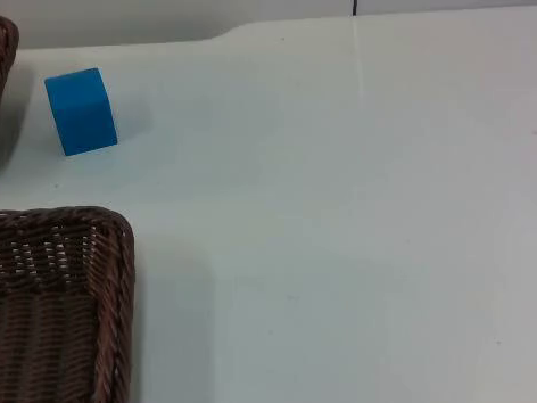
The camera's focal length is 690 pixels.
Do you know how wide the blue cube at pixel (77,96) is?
Around 5 cm
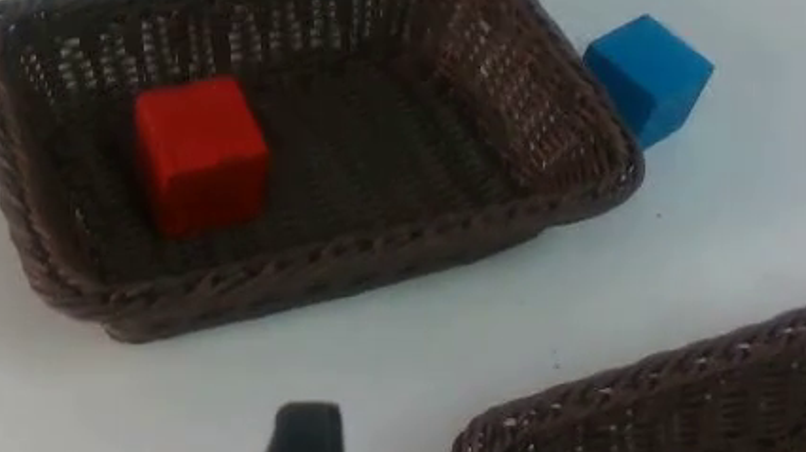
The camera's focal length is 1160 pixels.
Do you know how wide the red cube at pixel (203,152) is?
Around 6 cm
